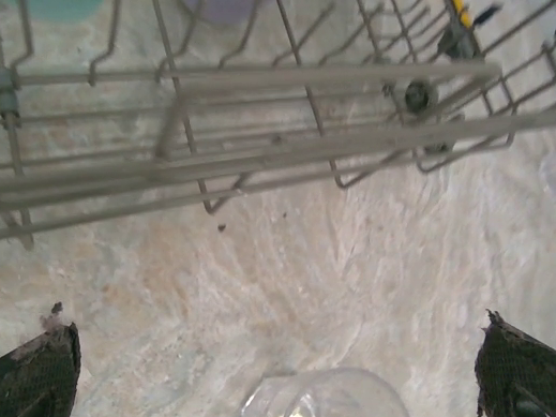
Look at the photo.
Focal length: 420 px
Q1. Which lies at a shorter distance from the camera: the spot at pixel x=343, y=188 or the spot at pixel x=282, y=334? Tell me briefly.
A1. the spot at pixel x=282, y=334

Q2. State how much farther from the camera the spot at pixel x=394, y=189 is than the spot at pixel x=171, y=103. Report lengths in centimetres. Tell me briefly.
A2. 6.3 cm, approximately.

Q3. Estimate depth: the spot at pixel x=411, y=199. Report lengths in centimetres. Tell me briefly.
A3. Somewhere near 40.1 cm.

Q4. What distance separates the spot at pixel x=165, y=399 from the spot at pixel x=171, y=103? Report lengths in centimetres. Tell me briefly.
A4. Close to 21.7 cm.

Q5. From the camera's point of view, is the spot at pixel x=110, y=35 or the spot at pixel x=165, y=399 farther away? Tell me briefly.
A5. The spot at pixel x=110, y=35 is the more distant one.

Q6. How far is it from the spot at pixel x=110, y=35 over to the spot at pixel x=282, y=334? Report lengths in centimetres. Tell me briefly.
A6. It's about 26.6 cm.

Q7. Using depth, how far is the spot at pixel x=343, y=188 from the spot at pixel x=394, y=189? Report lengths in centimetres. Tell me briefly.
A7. My estimate is 5.8 cm.

